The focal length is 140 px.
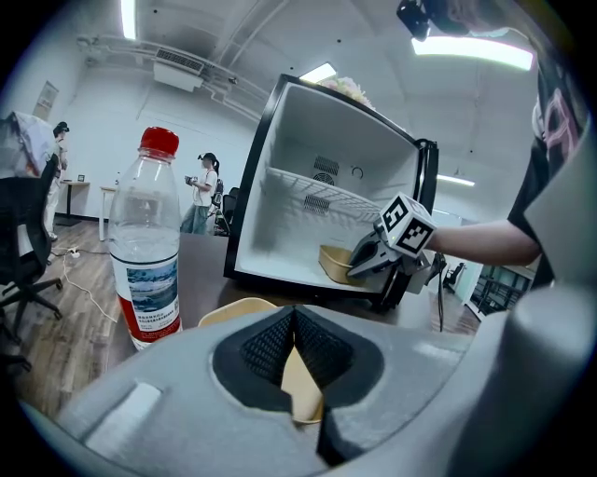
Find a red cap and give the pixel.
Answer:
(159,142)

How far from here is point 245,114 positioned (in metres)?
2.431

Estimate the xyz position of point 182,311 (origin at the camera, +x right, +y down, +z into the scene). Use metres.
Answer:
(-0.177, 0.120, 0.171)

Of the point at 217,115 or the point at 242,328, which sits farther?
the point at 217,115

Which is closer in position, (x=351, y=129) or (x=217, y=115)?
(x=351, y=129)

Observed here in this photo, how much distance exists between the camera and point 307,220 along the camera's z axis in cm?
48.5

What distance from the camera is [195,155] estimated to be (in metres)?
2.211

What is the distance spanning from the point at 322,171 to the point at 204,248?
0.484 m

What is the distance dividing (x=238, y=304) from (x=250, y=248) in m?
0.182

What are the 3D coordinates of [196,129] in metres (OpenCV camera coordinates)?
(-1.967, -2.125, 2.068)

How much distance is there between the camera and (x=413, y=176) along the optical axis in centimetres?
29.5

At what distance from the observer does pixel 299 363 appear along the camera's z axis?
14.9 centimetres

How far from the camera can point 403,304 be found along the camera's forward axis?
38.5 cm

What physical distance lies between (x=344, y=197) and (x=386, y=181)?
184 mm

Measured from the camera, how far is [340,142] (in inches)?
14.83

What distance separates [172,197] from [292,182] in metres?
0.283

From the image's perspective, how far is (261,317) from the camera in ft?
0.281

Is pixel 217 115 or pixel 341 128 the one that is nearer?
pixel 341 128
